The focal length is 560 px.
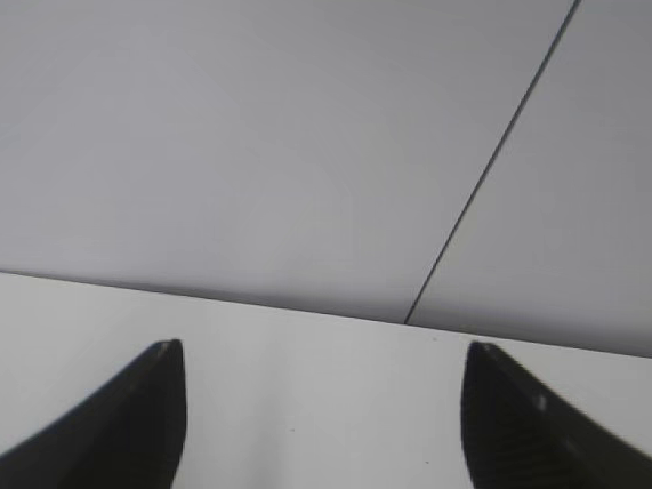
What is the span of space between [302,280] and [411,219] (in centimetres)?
7.2

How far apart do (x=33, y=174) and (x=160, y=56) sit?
87mm

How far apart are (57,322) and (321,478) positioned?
0.145 m

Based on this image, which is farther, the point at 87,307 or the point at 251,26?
the point at 87,307

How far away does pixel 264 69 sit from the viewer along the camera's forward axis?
0.706ft

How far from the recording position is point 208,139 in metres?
0.239

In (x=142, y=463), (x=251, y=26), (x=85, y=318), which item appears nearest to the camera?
(x=142, y=463)

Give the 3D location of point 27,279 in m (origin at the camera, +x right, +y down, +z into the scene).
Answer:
(-0.151, 0.018, 0.284)

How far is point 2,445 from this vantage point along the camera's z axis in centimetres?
23.2

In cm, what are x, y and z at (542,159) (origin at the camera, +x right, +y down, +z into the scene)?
(9.8, -3.8, 25.6)

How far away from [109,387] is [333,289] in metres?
0.228

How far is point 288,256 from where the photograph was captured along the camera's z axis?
29.7 cm

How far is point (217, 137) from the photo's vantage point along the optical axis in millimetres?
238

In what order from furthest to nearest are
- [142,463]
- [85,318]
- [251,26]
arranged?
[85,318]
[251,26]
[142,463]

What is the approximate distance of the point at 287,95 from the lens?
0.736 feet

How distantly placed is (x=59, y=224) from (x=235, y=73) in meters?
0.123

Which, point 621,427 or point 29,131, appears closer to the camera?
point 29,131

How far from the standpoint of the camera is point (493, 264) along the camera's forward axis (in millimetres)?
309

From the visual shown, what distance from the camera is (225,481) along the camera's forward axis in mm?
240

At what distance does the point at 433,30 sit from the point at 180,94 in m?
0.100

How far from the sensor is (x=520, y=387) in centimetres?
9.8

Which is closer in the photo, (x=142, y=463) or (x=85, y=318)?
(x=142, y=463)

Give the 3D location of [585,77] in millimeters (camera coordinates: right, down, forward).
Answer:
(102, -66, 225)
